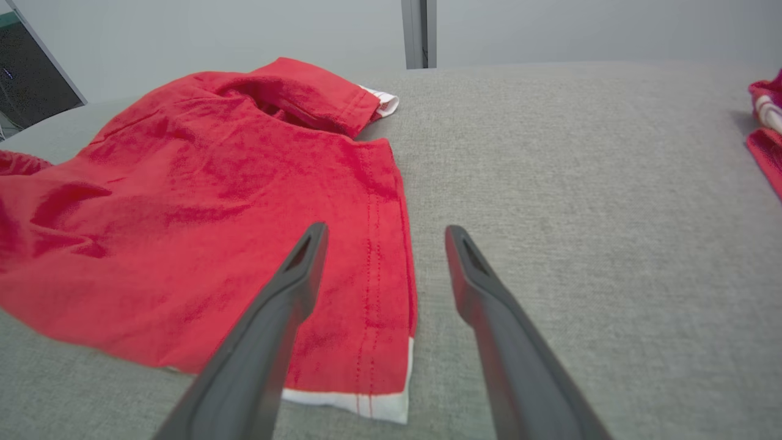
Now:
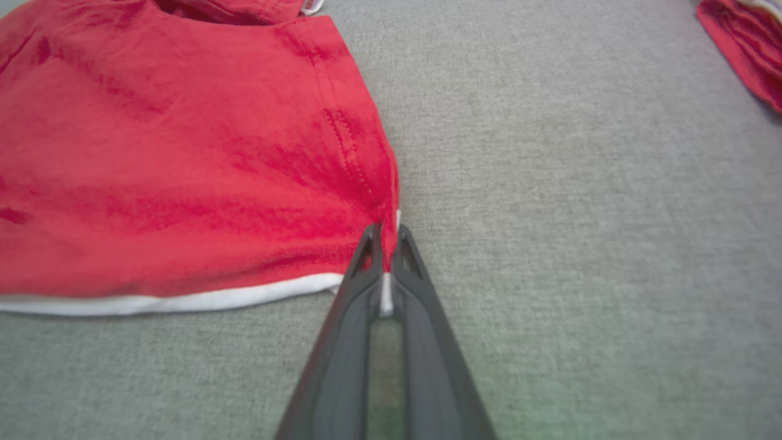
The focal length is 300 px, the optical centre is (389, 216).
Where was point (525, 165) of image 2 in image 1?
[599, 300]
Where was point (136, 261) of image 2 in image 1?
hidden
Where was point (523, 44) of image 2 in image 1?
[586, 168]
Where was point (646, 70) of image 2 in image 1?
[703, 206]
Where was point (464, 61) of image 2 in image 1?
[533, 182]
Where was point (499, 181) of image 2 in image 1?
[577, 315]
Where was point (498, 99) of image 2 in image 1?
[569, 227]
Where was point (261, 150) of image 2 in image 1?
[362, 261]
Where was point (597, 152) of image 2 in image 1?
[665, 293]
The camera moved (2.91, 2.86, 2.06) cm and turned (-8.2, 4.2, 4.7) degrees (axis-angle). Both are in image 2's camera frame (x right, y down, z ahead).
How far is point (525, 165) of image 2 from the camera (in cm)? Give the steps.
Same point in image 1: (599, 300)
Lens distortion: small
With the camera's turn undone = (599, 300) rotated by (8.2, -4.2, -4.7) degrees = (567, 237)
Disparity in y = 237 - 165 = 72 px
Pixels from centre = 237 - 216 = 21 px
Depth = (focal length * move down - pixels from centre * move ahead) / disparity = (300 * 2.86 - 21 * 2.06) / 72 = (858 - 43.26) / 72 = 814.74 / 72 = 11.3 cm
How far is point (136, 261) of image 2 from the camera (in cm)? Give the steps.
Same point in image 1: hidden, so can't triangulate
Depth by eye: about 10.0 cm
